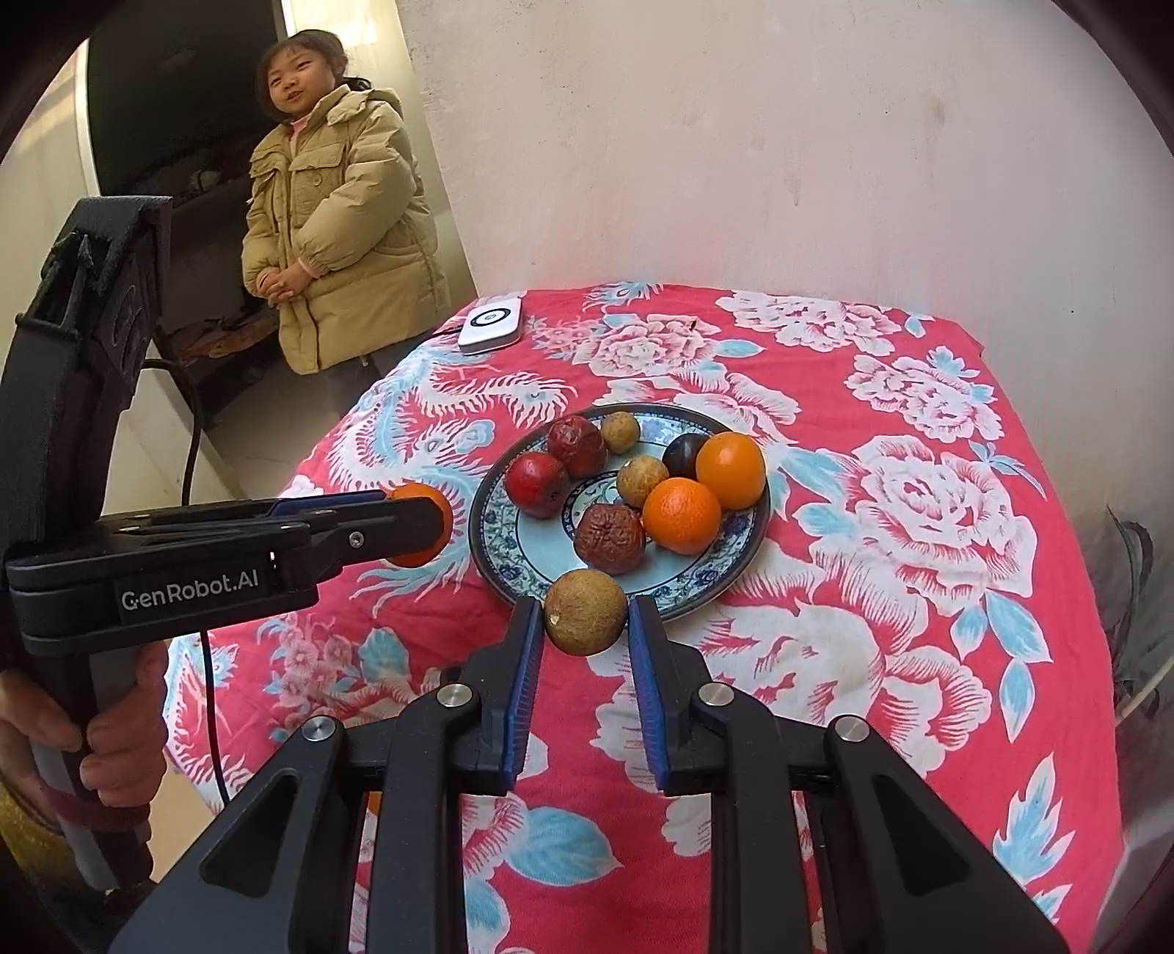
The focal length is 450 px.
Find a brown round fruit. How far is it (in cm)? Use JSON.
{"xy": [585, 607], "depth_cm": 11.5}
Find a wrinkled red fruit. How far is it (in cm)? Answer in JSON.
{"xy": [536, 478], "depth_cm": 21.6}
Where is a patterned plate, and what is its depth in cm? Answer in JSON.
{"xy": [519, 551], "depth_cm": 21.9}
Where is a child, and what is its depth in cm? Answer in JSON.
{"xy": [340, 243], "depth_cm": 59.7}
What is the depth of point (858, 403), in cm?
26.3
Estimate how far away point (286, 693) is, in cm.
18.0
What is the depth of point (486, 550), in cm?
21.4
